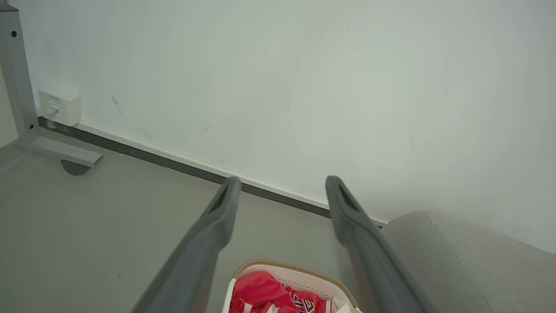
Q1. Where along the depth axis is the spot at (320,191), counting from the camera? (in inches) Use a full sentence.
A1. From the viewpoint of this photo, the spot at (320,191) is 32.6 in away.

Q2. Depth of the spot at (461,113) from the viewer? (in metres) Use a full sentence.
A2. From the viewpoint of this photo, the spot at (461,113) is 0.648 m away.

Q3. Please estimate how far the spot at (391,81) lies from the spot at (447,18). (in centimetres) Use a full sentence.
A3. The spot at (391,81) and the spot at (447,18) are 18.8 cm apart.

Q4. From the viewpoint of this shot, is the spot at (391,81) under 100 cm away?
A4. yes

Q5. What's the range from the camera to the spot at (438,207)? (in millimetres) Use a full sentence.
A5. The spot at (438,207) is at a depth of 882 mm.

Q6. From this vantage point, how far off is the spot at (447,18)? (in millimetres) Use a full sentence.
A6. The spot at (447,18) is at a depth of 504 mm.

